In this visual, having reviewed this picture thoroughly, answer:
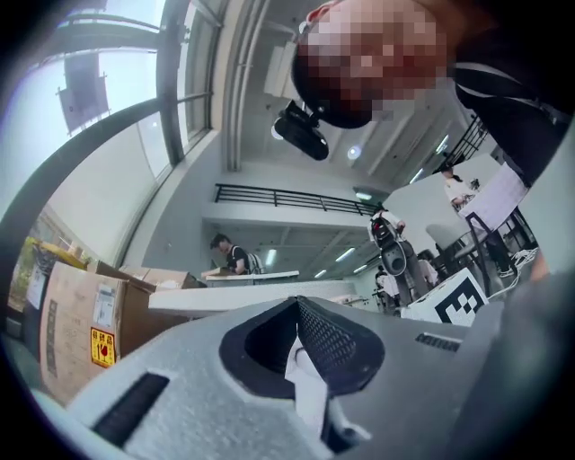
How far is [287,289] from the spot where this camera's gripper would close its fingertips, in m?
0.063

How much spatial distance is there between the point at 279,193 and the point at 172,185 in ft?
9.341

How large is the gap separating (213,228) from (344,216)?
3646 millimetres

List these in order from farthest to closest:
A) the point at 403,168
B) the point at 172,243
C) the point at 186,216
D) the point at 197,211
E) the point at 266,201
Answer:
the point at 403,168
the point at 266,201
the point at 197,211
the point at 186,216
the point at 172,243

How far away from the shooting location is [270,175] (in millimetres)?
4349

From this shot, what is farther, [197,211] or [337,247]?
[337,247]

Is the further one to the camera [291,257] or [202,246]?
[291,257]

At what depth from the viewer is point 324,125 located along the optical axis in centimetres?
442.4

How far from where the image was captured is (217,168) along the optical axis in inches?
134.09

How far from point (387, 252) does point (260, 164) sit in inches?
182.59

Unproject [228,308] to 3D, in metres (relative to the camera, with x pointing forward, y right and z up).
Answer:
(0.138, -0.073, -0.091)

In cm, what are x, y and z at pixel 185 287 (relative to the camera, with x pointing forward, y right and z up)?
(59.8, -57.5, -30.5)

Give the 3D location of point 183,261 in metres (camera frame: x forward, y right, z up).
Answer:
(1.723, -1.635, -0.471)

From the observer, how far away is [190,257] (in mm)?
1992

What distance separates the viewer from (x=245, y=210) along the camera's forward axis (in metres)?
2.962

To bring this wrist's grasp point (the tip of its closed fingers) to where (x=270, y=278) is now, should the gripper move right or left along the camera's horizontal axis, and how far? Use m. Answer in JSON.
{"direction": "left", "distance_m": 0.183}

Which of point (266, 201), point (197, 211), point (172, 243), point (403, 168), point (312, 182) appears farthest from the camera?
point (403, 168)

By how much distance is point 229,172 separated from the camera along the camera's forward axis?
12.946ft

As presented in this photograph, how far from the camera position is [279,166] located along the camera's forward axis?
4759 millimetres

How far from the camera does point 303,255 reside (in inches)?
202.98

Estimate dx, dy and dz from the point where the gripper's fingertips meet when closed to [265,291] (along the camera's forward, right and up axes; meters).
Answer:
(0.048, -0.040, -0.021)

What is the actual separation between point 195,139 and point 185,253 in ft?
7.974

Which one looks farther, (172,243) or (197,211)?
(197,211)

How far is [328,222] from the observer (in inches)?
135.95

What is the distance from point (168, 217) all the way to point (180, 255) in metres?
0.609

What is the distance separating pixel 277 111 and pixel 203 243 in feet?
15.160

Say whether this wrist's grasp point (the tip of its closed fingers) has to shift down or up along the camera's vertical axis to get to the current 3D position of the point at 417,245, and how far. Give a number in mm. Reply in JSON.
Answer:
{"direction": "down", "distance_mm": 427}
